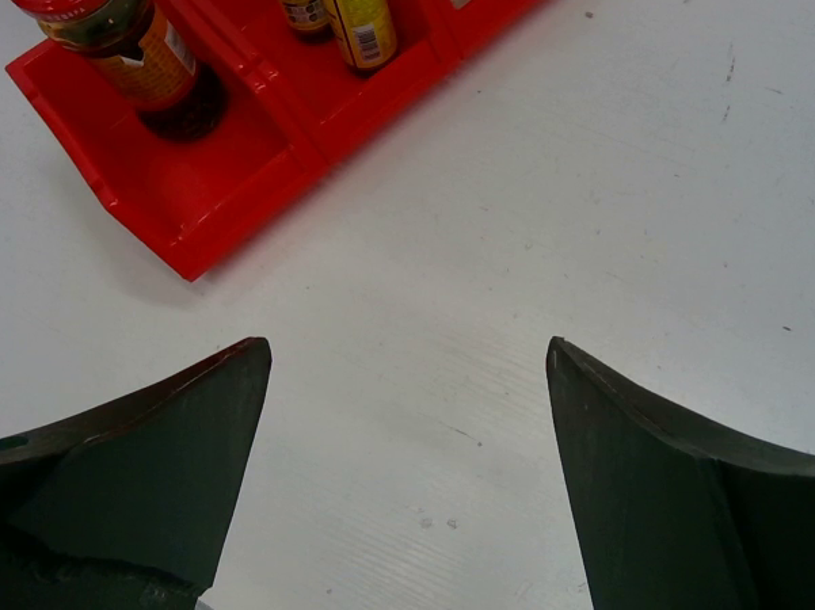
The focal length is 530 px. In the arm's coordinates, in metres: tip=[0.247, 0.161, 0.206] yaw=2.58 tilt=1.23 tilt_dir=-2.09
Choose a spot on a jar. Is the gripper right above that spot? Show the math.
Jar: at (92, 6)
Going straight down, the gripper lands at: (452, 422)
Error right in the picture ≈ -0.186 m
Error up in the picture ≈ 0.207 m
Picture right, in the arm's axes = (cos(yaw), sin(yaw)) = (cos(2.58), sin(2.58)) = (-0.846, 0.533)
Picture up, in the arm's axes = (-sin(yaw), cos(yaw)) = (-0.533, -0.846)
Move = error right × picture right + error up × picture up = -0.186 × (-0.846, 0.533) + 0.207 × (-0.533, -0.846) = (0.047, -0.274) m
Target = tip + move = (0.247, 0.161) + (0.047, -0.274) = (0.294, -0.113) m
Distance to move = √(0.047² + (-0.274)²) = 0.278 m
Lined up (within 0.02 m)? 0.278 ≥ 0.02, so no
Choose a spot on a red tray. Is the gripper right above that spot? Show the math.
Red tray: at (191, 199)
Going straight down, the gripper lands at: (452, 422)
Error right in the picture ≈ -0.191 m
Error up in the picture ≈ 0.159 m
Picture right, in the arm's axes = (cos(yaw), sin(yaw)) = (cos(2.58), sin(2.58)) = (-0.846, 0.533)
Picture up, in the arm's axes = (-sin(yaw), cos(yaw)) = (-0.533, -0.846)
Move = error right × picture right + error up × picture up = -0.191 × (-0.846, 0.533) + 0.159 × (-0.533, -0.846) = (0.077, -0.236) m
Target = tip + move = (0.247, 0.161) + (0.077, -0.236) = (0.324, -0.075) m
Distance to move = √(0.077² + (-0.236)²) = 0.248 m
Lined up (within 0.02 m)? 0.248 ≥ 0.02, so no
